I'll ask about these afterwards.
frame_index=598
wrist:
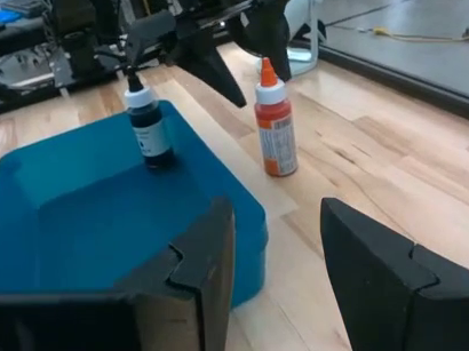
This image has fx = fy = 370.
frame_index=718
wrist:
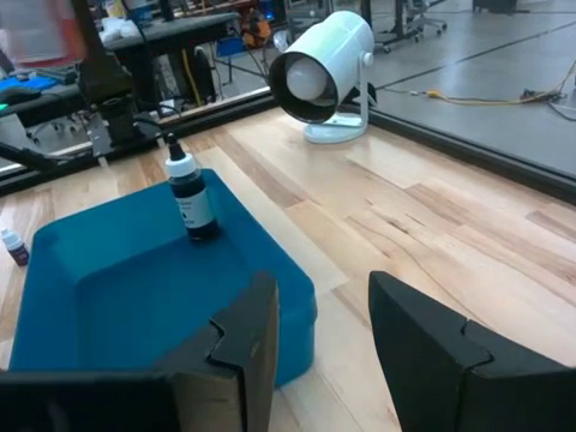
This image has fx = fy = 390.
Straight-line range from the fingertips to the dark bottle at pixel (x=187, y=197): 31.1 centimeters.
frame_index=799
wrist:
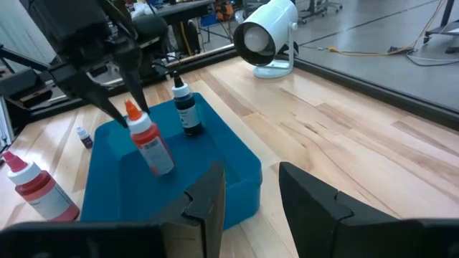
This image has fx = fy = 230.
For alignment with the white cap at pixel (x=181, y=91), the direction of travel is left.
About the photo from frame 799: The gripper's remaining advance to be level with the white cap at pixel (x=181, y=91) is 28.5 centimeters.
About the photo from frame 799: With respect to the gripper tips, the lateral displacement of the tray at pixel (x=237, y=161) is 0.2 centimeters left.
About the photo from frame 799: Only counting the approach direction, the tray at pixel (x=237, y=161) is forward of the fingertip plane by 18.7 centimeters.
